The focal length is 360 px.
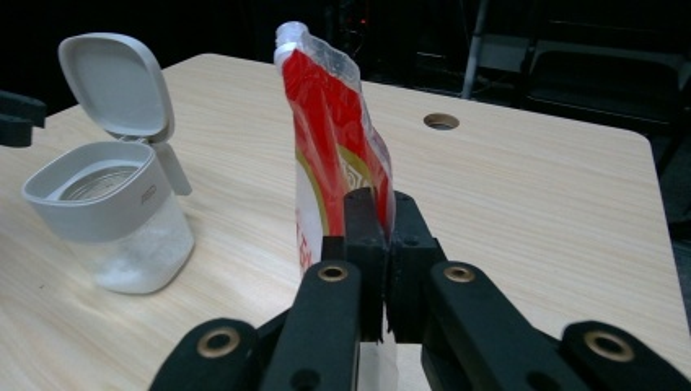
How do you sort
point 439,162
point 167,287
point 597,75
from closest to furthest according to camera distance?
point 167,287
point 439,162
point 597,75

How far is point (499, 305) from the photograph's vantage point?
2.39 inches

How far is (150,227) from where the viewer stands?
265 millimetres

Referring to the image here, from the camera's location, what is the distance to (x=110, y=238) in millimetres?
245

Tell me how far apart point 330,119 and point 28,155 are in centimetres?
55.1

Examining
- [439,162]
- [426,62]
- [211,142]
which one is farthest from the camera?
[426,62]

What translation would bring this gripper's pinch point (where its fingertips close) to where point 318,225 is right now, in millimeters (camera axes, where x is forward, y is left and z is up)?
(19, 18, -5)

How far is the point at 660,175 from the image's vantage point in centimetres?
100.9

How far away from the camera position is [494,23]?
1495 mm

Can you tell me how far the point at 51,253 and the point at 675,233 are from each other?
1534 mm

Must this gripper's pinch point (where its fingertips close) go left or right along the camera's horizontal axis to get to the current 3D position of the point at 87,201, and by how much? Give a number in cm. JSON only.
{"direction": "left", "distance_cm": 17.2}

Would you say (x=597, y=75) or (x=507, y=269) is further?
(x=597, y=75)

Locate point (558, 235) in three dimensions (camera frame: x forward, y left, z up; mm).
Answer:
(329, -199, -38)

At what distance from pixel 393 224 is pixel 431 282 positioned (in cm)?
2.2

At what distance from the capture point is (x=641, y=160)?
1.365 ft

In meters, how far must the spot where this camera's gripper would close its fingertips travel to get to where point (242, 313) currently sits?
0.21

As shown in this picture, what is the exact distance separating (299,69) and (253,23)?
1754 mm

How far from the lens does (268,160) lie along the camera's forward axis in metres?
0.43

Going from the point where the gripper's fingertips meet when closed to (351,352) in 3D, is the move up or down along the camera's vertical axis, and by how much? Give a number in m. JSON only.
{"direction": "down", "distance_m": 0.016}

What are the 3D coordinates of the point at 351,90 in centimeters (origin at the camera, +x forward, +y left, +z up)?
(9.5, -0.2, 2.8)

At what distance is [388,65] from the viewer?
1.95m

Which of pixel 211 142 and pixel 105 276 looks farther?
pixel 211 142

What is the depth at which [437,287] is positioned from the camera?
6.7 cm

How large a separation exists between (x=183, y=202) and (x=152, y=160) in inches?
5.01

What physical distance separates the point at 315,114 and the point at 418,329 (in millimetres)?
61

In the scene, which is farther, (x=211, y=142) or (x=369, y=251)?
(x=211, y=142)

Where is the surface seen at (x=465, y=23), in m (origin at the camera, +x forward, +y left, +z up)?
(1.738, -0.594, 0.846)
